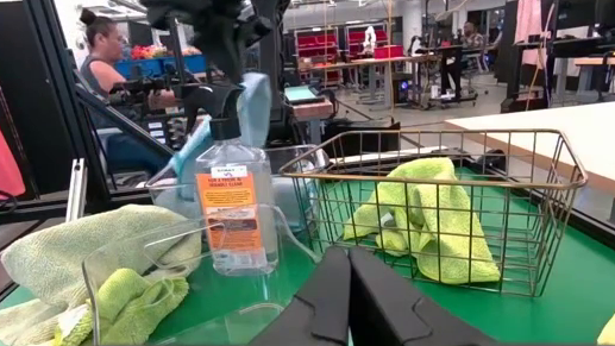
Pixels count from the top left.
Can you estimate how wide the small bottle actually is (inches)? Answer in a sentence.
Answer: From the image, the width of the small bottle is estimated at 3.2 inches.
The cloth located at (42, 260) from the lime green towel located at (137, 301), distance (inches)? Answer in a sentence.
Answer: The segment joining the cloth located at (42, 260) and the lime green towel located at (137, 301) has a length of 3.4 inches.
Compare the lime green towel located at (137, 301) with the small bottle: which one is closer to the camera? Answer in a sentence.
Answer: Between the lime green towel located at (137, 301) and the small bottle, the one that comes first in depth is the lime green towel.
